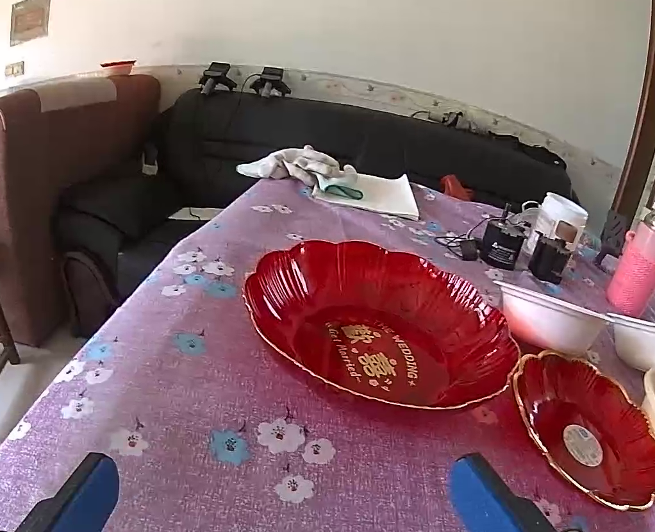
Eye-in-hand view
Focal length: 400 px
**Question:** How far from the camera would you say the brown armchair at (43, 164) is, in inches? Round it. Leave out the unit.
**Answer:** 39

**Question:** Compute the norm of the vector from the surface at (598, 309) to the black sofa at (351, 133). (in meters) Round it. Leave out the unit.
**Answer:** 1.24

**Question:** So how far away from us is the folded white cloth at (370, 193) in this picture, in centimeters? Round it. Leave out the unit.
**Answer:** 69

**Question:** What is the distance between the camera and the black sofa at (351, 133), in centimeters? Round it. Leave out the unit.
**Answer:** 154

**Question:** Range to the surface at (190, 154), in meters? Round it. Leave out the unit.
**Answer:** 1.51

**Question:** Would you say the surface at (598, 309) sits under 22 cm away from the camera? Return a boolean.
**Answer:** False

